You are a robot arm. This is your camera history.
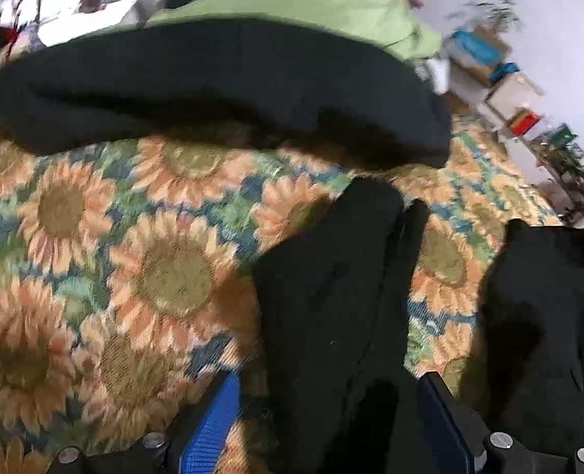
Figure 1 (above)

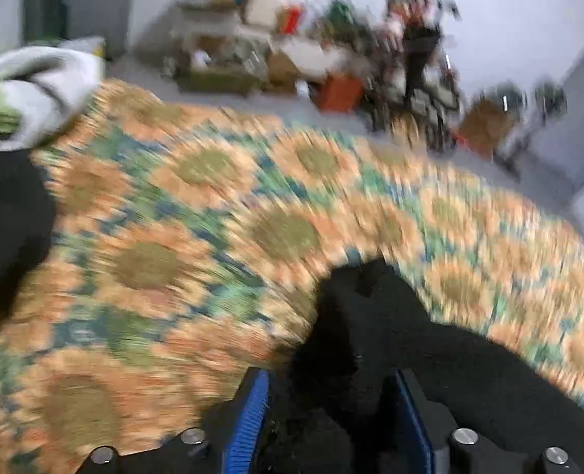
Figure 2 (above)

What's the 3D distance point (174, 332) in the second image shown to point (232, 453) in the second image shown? The estimated distance from point (232, 453) in the second image shown to point (174, 332) in the second image shown is 92 mm.
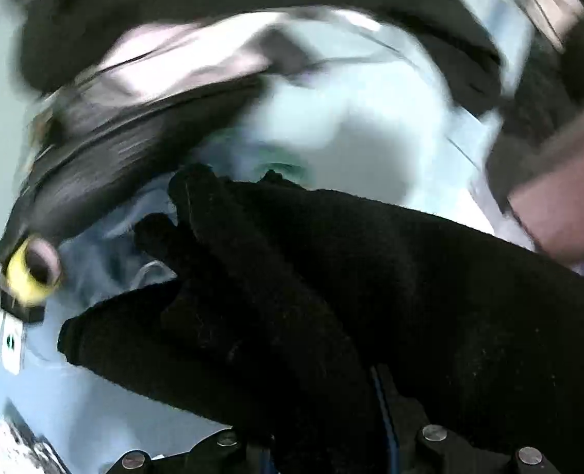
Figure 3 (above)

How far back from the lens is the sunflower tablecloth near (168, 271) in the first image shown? Along the camera's viewing axis, the sunflower tablecloth near (168, 271) in the first image shown is 153 mm out.
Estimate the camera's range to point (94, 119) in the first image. Point (94, 119) in the first image is at a depth of 157 mm.
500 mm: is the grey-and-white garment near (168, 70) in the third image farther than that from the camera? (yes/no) no
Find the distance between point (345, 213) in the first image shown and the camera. Point (345, 213) in the first image shown appears at a camera distance of 169 mm.
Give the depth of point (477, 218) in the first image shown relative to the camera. The distance from the camera to point (477, 218) in the first image shown is 226 mm.
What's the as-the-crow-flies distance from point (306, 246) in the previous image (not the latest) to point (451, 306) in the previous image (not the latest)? The 3D distance between point (306, 246) in the previous image (not the latest) and point (451, 306) in the previous image (not the latest) comes to 115 mm.
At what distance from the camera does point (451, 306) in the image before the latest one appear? The depth at point (451, 306) in the image before the latest one is 208 mm.
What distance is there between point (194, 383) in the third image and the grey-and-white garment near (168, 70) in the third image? The distance separating point (194, 383) in the third image and the grey-and-white garment near (168, 70) in the third image is roughly 301 mm.
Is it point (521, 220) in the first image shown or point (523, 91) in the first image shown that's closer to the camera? Of the two, point (521, 220) in the first image shown and point (523, 91) in the first image shown, the one nearest the camera is point (521, 220) in the first image shown.
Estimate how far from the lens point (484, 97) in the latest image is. The range from the camera to point (484, 97) in the latest image is 340 mm.
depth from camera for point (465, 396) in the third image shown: Seen from the camera, point (465, 396) in the third image shown lies at a depth of 89 mm.
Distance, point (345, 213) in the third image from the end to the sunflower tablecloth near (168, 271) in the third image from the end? Measured in 3D, the distance from point (345, 213) in the third image from the end to the sunflower tablecloth near (168, 271) in the third image from the end is 97 mm.
